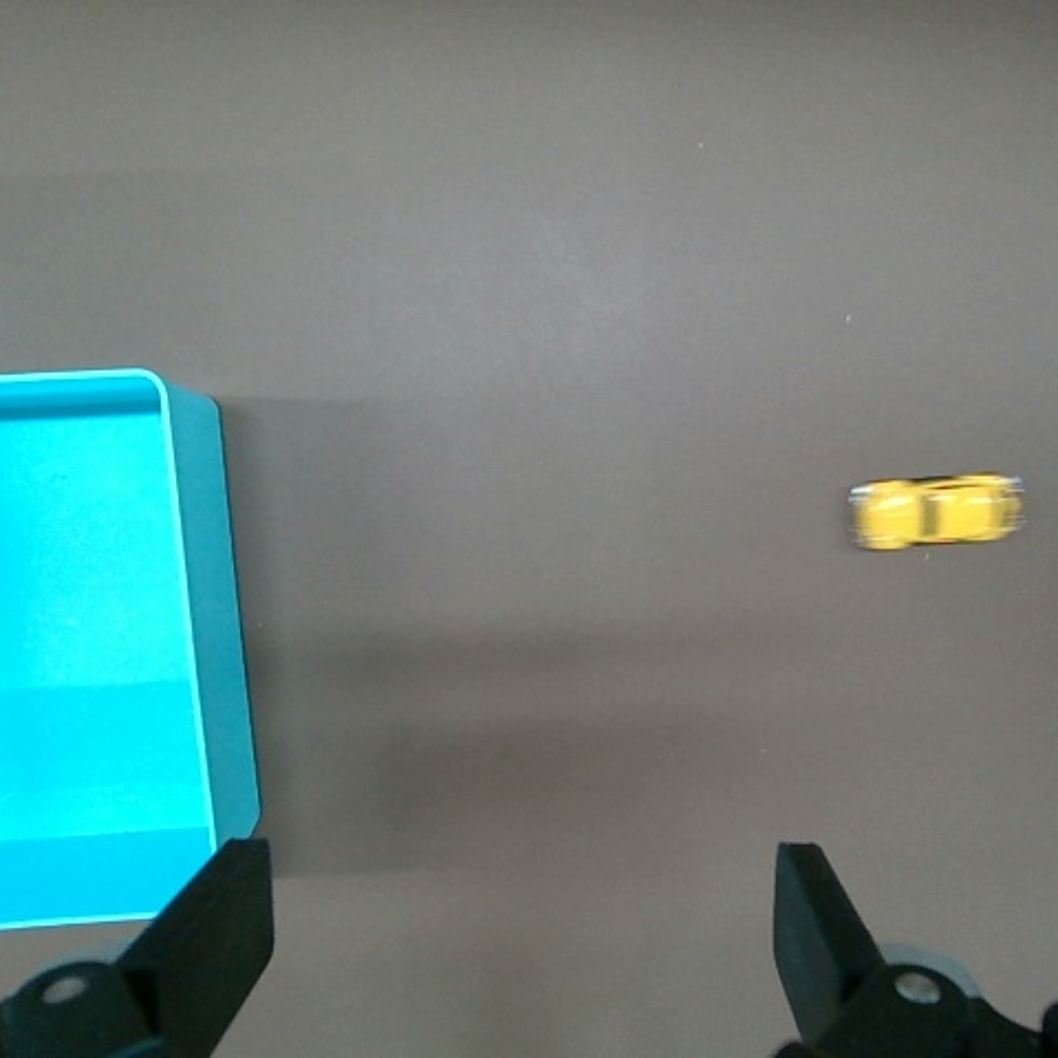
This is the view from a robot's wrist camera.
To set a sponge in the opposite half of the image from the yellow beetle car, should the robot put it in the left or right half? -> Left.
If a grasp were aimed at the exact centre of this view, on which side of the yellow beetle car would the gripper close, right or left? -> Left.
